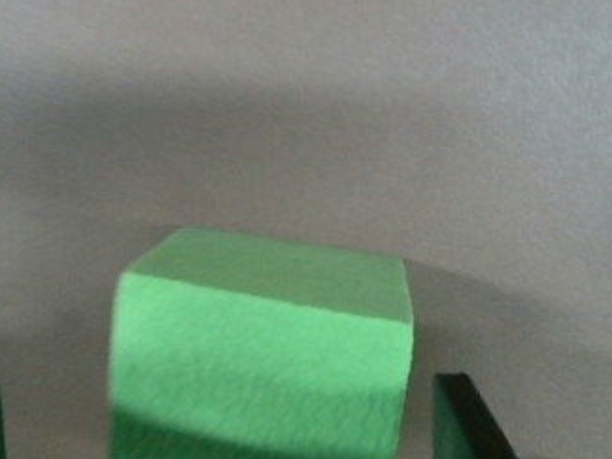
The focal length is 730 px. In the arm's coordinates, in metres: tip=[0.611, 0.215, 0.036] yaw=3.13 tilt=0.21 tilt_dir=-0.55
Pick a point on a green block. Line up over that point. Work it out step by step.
Green block: at (259, 350)
Spot straight below the gripper: (219, 387)
Error right in the picture: about 0.013 m
Error up in the picture: about 0.015 m
Picture right, in the arm's axes = (cos(yaw), sin(yaw)) = (cos(3.13), sin(3.13)) = (-1.000, 0.012)
Picture up, in the arm's axes = (-sin(yaw), cos(yaw)) = (-0.012, -1.000)
Move = error right * picture right + error up * picture up = 0.013 * (-1.000, 0.012) + 0.015 * (-0.012, -1.000) = (-0.013, -0.015) m
Goal = tip + move = (0.611, 0.215) + (-0.013, -0.015) = (0.598, 0.200) m
Distance to move = sqrt((-0.013)^2 + (-0.015)^2) = 0.01985 m
Lined up before the move (within 0.02 m)? 0.01985 < 0.02, so yes
